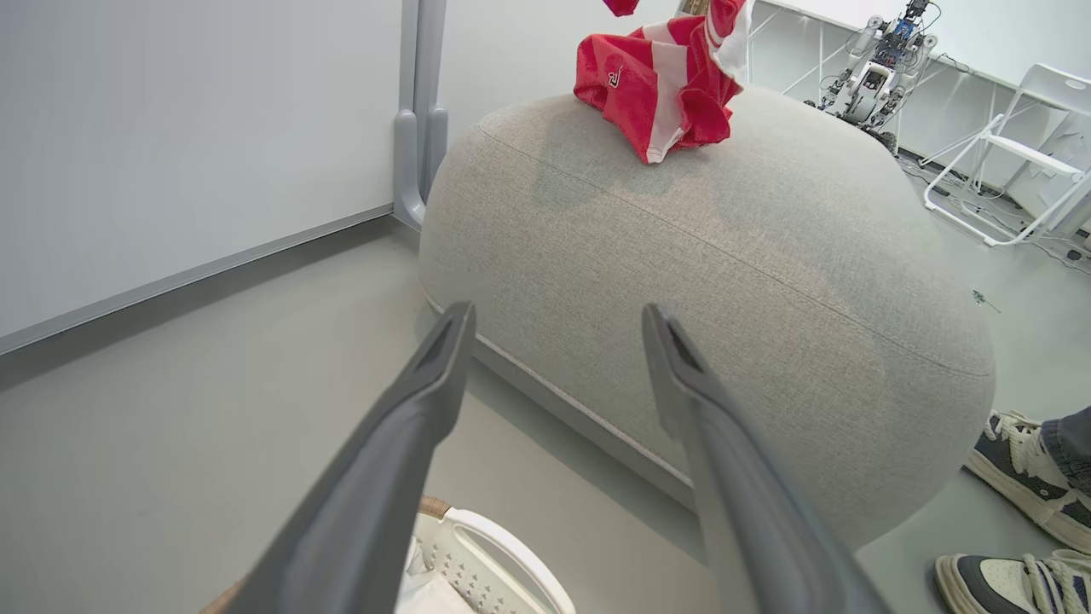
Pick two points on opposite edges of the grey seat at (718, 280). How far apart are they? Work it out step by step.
Physical size ~ 50.8 cm
Edges: (483, 118), (968, 453)
Apparent size = sqrt((968 - 483)**2 + (453 - 118)**2) = 589 px
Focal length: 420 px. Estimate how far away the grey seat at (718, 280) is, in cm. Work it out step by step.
Distance = focal length * physical size / apparent size = 420 * 50.8 / 589 = 36.2 cm
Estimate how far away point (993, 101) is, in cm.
276.3
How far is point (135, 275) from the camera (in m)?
0.445
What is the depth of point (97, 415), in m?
0.411
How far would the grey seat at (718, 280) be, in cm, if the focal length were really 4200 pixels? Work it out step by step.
Distance = focal length * physical size / apparent size = 4200 * 50.8 / 589 = 362.2 cm
